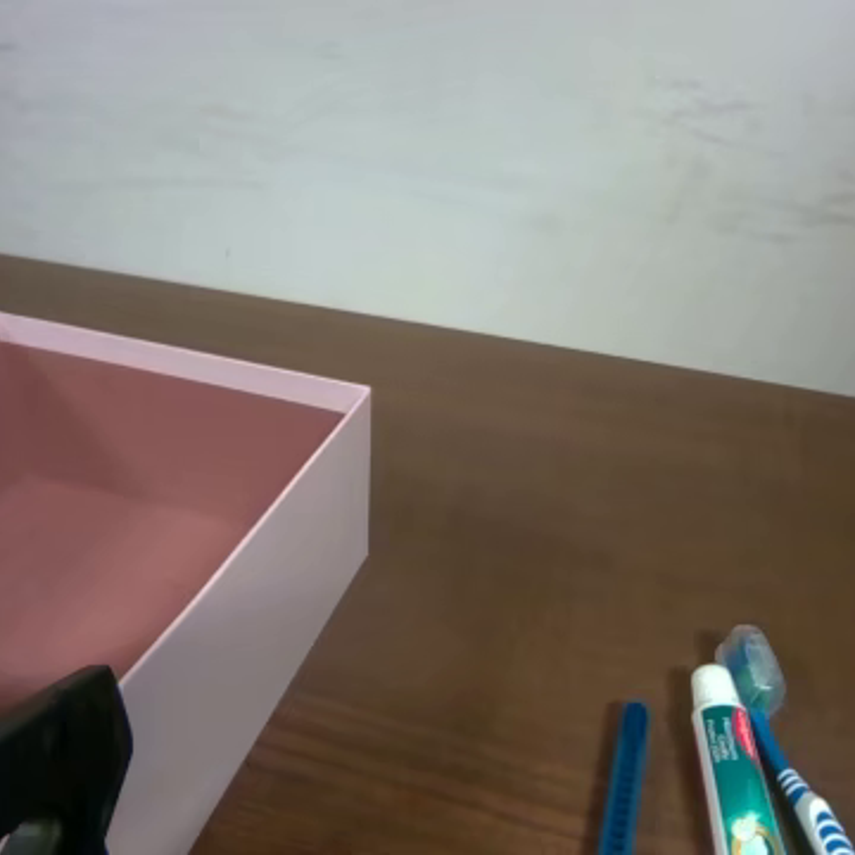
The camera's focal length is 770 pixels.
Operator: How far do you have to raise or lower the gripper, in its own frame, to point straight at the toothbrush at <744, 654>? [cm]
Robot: down 14.6 cm
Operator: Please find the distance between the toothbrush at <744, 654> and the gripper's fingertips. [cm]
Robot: 25.2 cm
